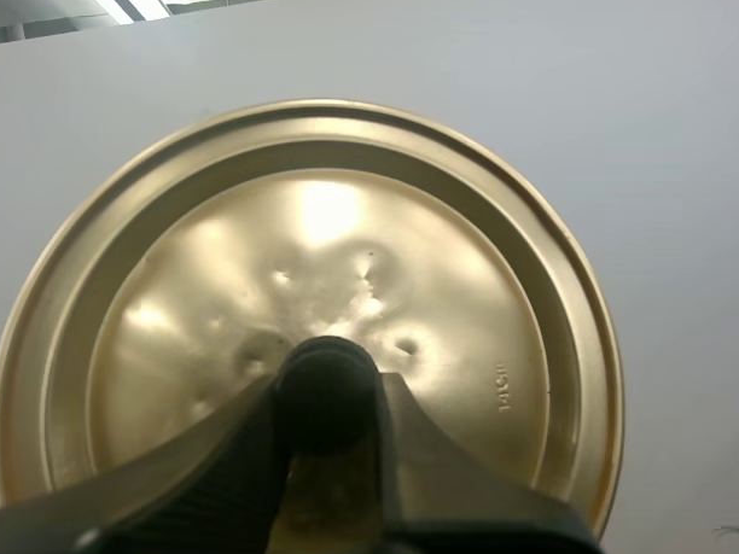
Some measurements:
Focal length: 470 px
[request] the depth at the point at 7,93? Use centimetres.
[reply] Approximately 42.6 cm.
[request] Tell me how far into the scene the point at 581,227 sits, measured from the camera. Use centimetres.
[reply] Approximately 40.4 cm.
[request] how far between the point at 50,60 and the point at 52,210
Use centimetres.
[reply] Approximately 14.1 cm.
